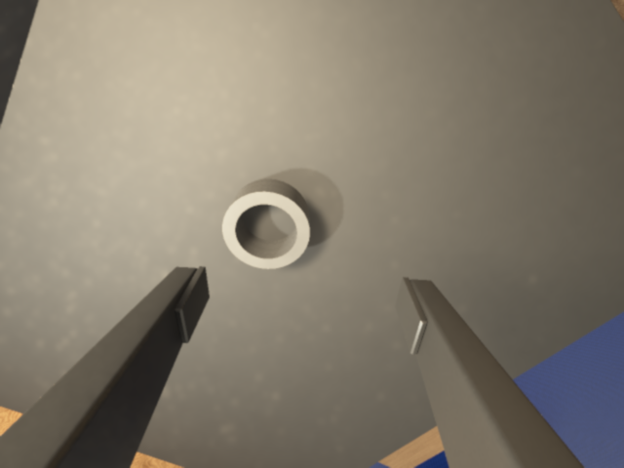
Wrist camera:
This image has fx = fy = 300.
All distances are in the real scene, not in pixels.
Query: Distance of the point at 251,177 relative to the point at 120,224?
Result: About 0.196 m
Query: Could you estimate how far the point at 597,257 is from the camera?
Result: About 0.454 m
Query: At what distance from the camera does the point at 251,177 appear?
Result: About 0.386 m
